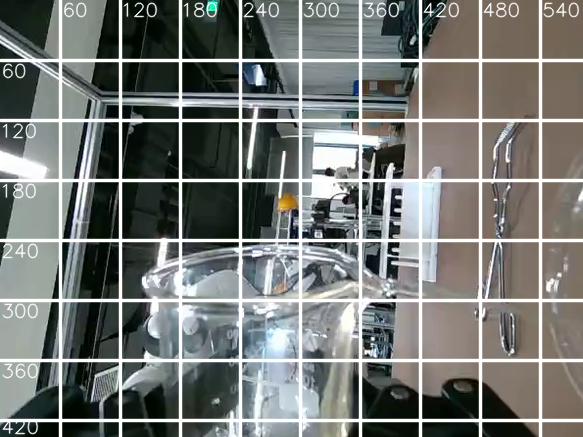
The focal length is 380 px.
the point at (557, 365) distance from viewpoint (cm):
28.7
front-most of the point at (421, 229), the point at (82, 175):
point at (421, 229)
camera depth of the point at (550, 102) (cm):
32.4
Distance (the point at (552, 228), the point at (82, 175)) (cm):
145.5
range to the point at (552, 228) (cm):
30.6
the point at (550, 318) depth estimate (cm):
29.9
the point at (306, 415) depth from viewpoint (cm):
11.5
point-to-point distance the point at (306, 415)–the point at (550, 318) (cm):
27.4
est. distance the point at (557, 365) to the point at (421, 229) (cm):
45.0
